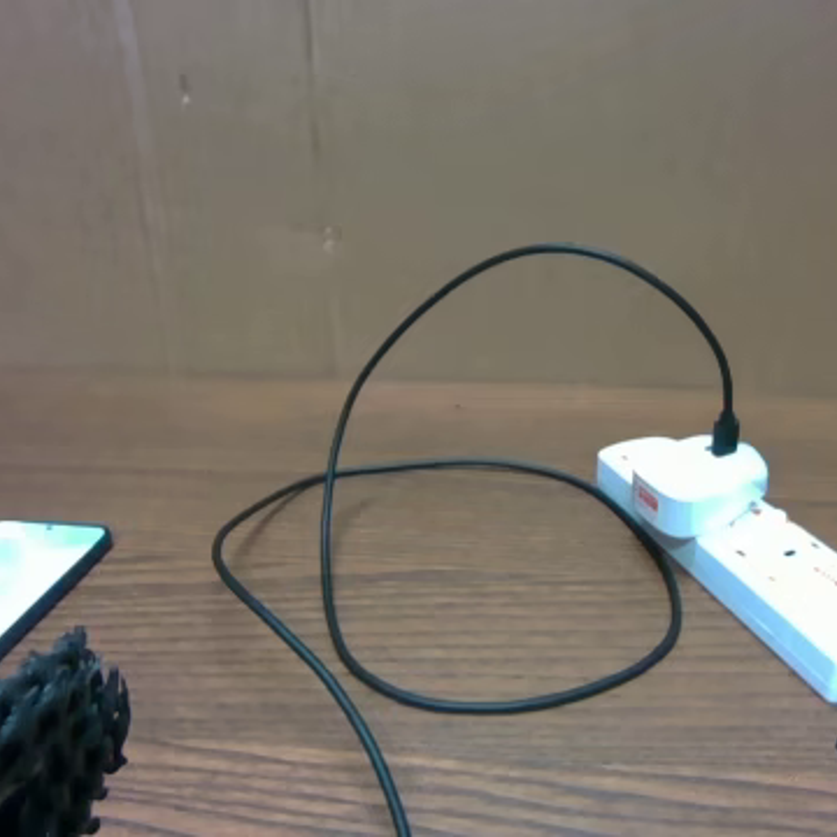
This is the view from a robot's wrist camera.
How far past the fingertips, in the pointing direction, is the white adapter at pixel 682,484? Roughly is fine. Roughly 11 inches
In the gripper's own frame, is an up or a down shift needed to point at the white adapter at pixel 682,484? Down
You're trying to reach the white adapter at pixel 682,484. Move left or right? Right
